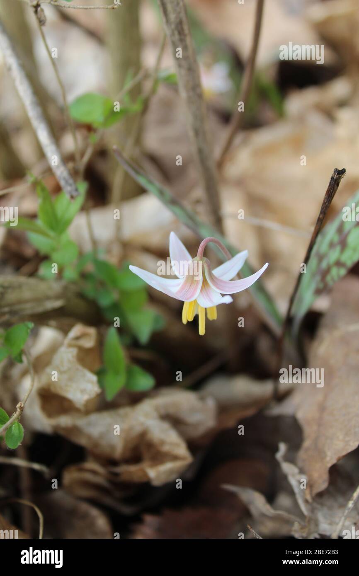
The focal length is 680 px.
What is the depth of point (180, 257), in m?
0.236
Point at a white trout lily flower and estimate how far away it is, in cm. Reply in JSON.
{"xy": [200, 279], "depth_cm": 22.4}
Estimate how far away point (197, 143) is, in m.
0.270
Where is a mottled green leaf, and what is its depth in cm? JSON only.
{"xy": [202, 233], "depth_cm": 26.2}
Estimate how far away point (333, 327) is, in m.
0.291
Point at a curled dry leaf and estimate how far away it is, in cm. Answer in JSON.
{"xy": [97, 429], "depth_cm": 27.2}
